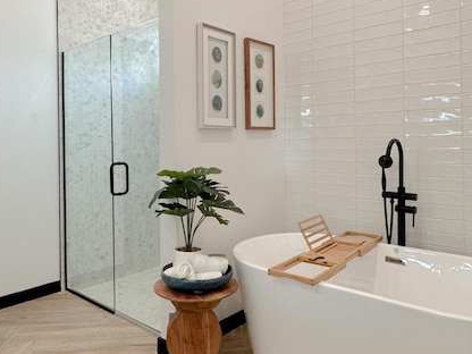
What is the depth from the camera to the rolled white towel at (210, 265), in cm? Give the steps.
Edge pixels: (192, 266), (229, 266)
True size parallel to the image plane ≈ 17.5 cm
Size in the image = 229 − 192 = 37 px
Focal length ≈ 380 px
Distance = focal length × true size / size in the image = 380 × 17.5 / 37 = 179.7 cm
